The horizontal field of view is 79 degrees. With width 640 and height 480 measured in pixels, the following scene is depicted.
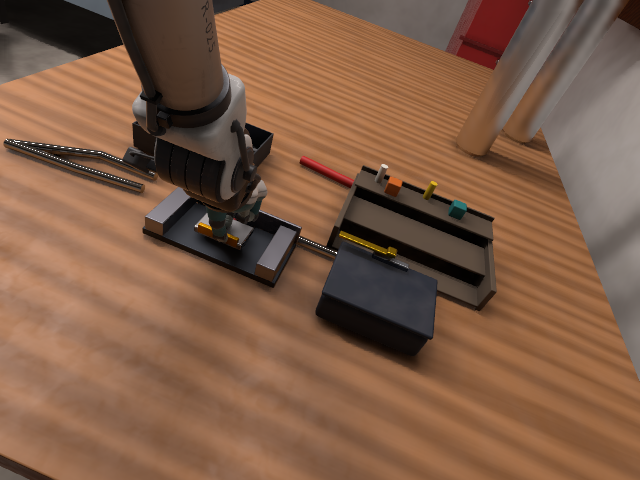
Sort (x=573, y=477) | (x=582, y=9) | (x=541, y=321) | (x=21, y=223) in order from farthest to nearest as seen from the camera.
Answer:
(x=582, y=9) → (x=541, y=321) → (x=21, y=223) → (x=573, y=477)

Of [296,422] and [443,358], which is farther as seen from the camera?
[443,358]

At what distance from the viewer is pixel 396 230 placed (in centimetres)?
71.2

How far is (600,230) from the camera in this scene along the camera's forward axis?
5.432 ft

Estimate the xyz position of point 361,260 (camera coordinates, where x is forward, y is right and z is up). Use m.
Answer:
(0.601, 0.064, -0.032)

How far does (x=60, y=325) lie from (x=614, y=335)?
0.896m

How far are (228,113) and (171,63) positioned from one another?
0.063 meters

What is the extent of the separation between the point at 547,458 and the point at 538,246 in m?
0.499

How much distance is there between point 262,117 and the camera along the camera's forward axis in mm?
973

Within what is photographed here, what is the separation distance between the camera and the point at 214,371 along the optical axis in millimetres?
474

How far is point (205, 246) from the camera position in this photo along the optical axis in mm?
599

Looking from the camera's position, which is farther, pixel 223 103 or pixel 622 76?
pixel 622 76

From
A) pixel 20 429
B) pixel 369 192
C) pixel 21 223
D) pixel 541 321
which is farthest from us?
pixel 369 192

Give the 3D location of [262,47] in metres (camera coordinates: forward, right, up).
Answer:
(1.333, -0.196, 0.656)

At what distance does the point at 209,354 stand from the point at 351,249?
10.21 inches

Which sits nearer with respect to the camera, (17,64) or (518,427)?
(518,427)

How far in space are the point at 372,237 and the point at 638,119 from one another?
1.693 meters

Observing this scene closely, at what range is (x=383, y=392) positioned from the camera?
514 millimetres

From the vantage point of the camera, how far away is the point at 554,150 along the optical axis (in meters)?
2.388

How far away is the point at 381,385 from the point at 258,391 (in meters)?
0.164

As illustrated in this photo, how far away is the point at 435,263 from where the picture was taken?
2.421ft

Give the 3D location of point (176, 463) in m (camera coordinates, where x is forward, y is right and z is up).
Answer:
(0.395, -0.145, -0.226)

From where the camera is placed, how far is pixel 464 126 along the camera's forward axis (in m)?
1.124
